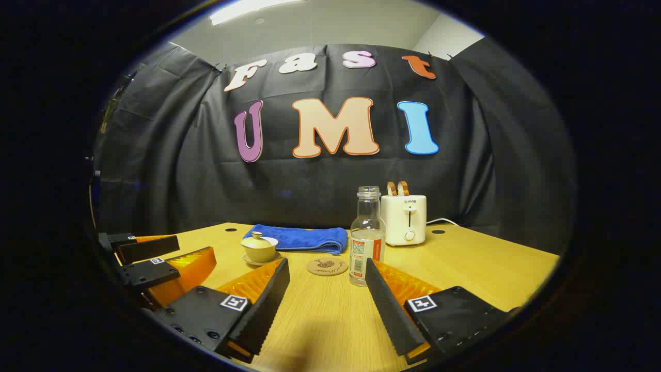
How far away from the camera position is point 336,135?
2.142ft

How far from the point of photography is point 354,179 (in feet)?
2.195

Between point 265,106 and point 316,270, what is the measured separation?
82.7 centimetres

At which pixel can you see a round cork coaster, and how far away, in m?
(327, 266), 0.339 m

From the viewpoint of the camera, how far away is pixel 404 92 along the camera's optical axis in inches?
24.63

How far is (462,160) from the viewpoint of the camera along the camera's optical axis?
588mm

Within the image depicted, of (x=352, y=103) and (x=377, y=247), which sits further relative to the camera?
(x=352, y=103)

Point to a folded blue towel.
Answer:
(299, 238)

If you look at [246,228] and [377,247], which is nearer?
[377,247]

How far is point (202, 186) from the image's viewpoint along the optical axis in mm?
640

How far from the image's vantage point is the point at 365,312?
0.171 metres

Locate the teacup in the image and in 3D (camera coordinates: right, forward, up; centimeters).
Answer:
(258, 249), at (-15.6, 30.9, -14.4)

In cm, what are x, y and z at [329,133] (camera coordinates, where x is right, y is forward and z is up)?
(-0.5, 65.4, 27.5)

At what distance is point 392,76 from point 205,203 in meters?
1.228

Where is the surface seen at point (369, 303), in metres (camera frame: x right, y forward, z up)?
(0.060, 0.195, -0.199)

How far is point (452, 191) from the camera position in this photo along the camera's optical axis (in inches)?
24.14

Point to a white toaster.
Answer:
[404,219]

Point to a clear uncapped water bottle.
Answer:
(367,238)

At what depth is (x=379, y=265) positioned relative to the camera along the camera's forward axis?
0.124m

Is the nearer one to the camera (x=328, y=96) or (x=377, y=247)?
(x=377, y=247)

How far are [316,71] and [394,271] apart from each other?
986 mm

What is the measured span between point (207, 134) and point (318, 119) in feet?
2.184
